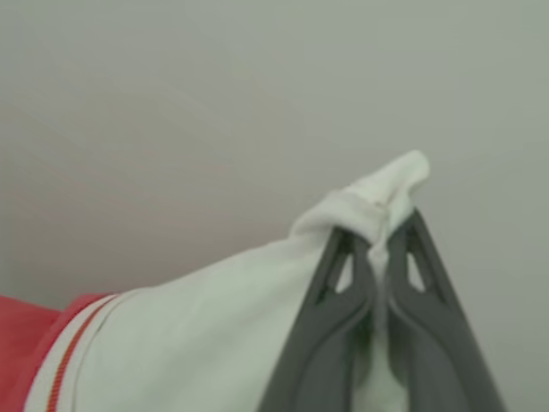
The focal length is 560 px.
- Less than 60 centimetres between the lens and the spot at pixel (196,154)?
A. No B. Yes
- B
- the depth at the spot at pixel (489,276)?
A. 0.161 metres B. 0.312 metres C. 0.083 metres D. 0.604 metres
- B
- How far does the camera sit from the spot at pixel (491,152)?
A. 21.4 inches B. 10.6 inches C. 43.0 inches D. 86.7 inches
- B
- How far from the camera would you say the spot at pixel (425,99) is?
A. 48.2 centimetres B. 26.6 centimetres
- B
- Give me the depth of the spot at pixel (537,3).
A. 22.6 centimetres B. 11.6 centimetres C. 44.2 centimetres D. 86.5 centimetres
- A
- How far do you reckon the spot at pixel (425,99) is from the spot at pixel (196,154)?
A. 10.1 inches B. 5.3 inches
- B
